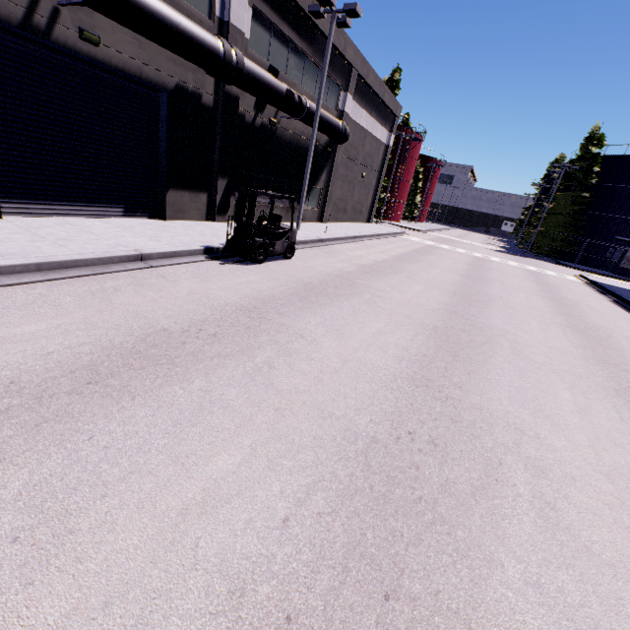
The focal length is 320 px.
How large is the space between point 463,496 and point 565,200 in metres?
45.1

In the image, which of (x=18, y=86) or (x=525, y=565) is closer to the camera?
(x=525, y=565)

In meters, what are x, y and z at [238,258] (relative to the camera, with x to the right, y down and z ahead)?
(-2.55, -1.89, 10.52)

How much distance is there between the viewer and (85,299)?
5703mm

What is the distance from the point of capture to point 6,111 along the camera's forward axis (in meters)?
8.05

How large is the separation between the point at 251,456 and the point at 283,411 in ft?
2.63

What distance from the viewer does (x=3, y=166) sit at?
834 centimetres

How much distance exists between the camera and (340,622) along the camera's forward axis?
213cm

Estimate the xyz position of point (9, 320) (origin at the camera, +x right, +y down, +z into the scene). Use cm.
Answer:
(-451, 8, 464)

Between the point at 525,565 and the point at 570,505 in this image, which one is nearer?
the point at 525,565

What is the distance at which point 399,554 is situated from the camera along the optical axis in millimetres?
2625

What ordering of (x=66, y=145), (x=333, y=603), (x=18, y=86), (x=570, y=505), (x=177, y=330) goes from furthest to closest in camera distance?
1. (x=66, y=145)
2. (x=18, y=86)
3. (x=177, y=330)
4. (x=570, y=505)
5. (x=333, y=603)

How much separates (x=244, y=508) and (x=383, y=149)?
33.4 meters

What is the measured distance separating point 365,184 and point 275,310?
2613cm

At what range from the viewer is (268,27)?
1400cm

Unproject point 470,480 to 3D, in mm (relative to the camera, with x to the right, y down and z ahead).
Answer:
(1732, 1853, 3520)

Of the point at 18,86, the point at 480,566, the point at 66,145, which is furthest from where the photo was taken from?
the point at 66,145

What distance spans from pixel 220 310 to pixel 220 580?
189 inches

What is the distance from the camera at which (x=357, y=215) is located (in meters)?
30.3

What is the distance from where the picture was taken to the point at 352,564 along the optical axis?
249 centimetres

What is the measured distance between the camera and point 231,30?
12133 millimetres

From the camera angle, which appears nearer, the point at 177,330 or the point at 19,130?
the point at 177,330

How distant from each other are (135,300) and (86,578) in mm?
4861
